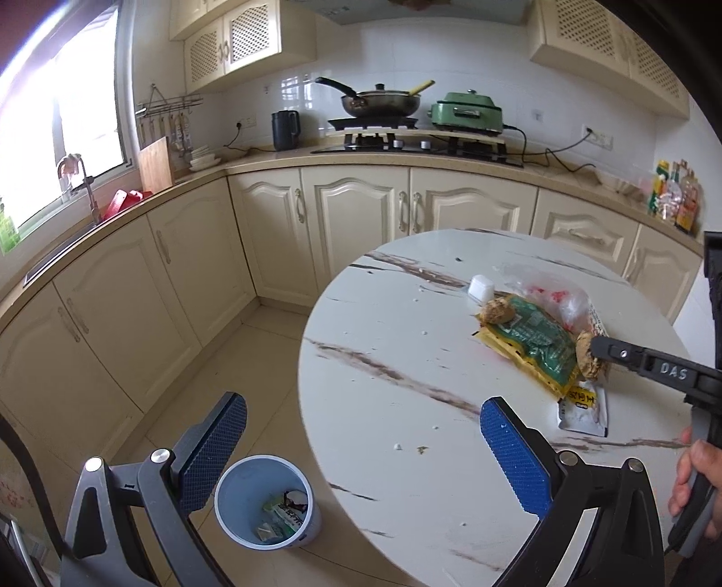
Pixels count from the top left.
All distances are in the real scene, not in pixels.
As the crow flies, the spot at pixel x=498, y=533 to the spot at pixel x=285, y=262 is 50.6in.
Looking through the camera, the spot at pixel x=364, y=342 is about 11.8in away.
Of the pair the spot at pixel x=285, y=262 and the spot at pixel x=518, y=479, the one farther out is the spot at pixel x=285, y=262.
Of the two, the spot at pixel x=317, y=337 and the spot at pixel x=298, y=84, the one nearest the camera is the spot at pixel x=317, y=337.
